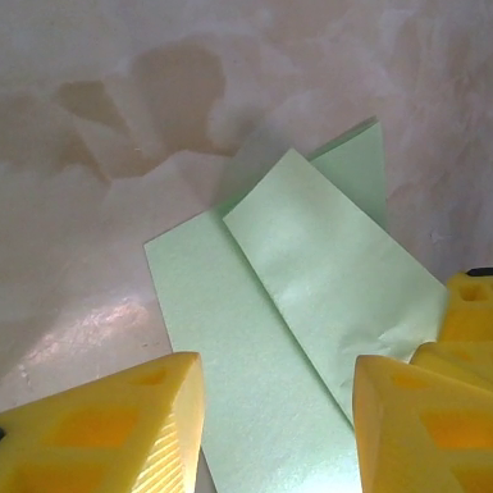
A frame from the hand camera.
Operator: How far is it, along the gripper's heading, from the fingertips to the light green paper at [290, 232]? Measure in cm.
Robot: Still 5.6 centimetres.
